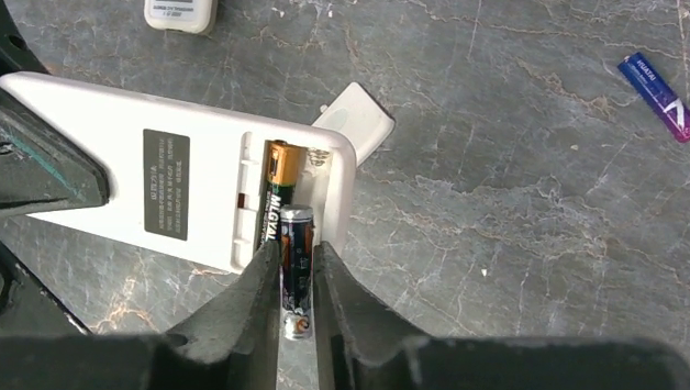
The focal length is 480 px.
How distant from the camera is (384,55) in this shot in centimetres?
26.4

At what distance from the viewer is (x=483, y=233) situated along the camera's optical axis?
10.03 inches

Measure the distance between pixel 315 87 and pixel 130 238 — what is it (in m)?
0.15

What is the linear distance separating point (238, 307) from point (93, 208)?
99 millimetres

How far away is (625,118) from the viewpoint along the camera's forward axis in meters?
0.23

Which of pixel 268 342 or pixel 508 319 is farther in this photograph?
pixel 508 319

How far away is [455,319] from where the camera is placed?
0.866 ft

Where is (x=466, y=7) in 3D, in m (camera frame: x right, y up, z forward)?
(0.061, 0.095, 0.247)

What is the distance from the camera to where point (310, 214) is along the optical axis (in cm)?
14.1

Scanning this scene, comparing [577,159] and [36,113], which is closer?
[36,113]

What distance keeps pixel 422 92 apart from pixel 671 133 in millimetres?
112

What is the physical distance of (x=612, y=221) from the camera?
0.23m

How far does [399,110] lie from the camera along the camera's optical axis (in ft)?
0.87

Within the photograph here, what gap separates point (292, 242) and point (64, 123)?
90mm

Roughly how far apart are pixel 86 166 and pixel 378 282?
0.17 metres

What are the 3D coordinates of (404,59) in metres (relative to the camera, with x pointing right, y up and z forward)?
(0.032, 0.073, 0.260)

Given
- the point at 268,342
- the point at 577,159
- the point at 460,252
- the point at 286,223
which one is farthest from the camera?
the point at 460,252

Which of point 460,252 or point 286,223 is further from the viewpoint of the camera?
point 460,252

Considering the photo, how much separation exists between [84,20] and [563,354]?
39.5 cm

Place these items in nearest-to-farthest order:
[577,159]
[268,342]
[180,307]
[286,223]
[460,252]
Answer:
[268,342] < [286,223] < [577,159] < [460,252] < [180,307]

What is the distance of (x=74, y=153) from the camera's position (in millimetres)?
151

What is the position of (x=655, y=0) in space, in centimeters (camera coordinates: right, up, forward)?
(13.6, 8.6, 22.1)

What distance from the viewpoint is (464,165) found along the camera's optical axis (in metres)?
0.26
